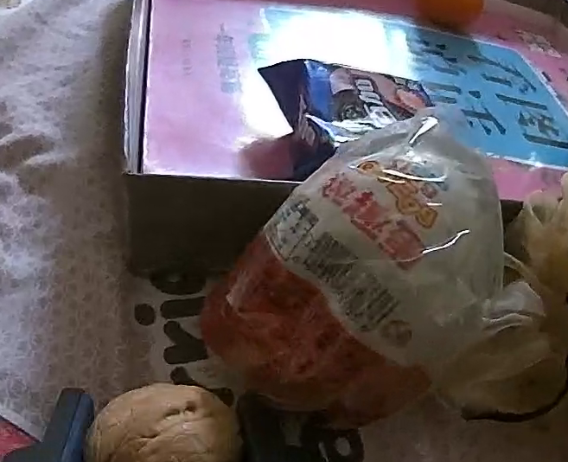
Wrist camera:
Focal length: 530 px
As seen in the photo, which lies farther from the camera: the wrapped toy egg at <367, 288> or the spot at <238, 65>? The spot at <238, 65> is further.
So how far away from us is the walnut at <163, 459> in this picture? I'd say 9.0 cm.
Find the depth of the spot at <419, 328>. I'd estimate 9.7 cm.
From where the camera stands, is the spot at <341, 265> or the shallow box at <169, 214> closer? Pretty sure it's the spot at <341, 265>.
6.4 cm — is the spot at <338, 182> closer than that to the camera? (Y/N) N
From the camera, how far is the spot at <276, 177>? The camera is 17.9 cm from the spot at <276, 177>.
